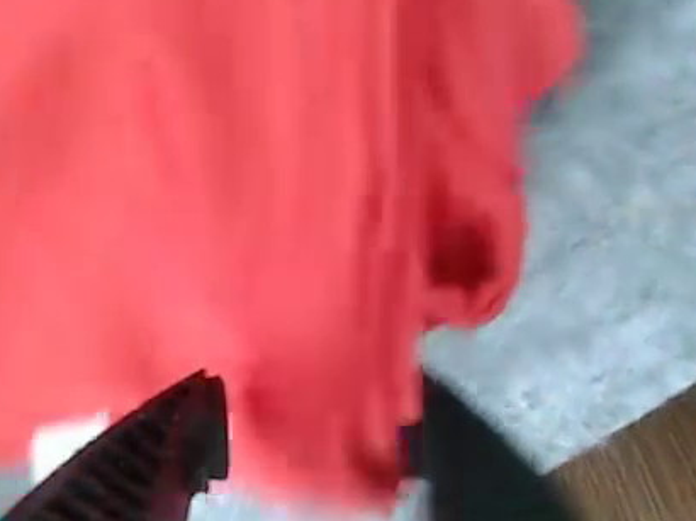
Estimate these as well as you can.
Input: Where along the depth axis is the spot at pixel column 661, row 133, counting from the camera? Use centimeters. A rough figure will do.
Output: Roughly 12 cm
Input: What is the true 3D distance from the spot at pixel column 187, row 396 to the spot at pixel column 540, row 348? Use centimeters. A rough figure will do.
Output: Roughly 6 cm
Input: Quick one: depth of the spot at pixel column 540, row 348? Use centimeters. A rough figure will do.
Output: Roughly 14 cm
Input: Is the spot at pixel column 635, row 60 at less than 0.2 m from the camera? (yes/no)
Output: Yes
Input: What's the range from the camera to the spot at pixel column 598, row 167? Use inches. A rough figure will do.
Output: Roughly 5 in
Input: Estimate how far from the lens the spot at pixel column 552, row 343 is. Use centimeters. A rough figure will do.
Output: Roughly 14 cm
